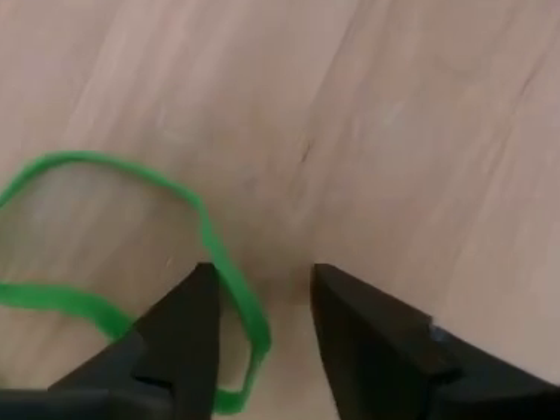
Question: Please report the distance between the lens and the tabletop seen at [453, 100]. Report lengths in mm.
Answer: 116 millimeters.

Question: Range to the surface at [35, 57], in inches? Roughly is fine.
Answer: 4 inches.

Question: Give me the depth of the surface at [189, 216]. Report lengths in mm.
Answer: 102 millimeters.

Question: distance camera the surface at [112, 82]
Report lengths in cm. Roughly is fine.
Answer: 10 centimeters.

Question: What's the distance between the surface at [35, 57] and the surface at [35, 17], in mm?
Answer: 8 millimeters.

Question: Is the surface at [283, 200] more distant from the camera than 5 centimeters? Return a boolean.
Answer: True

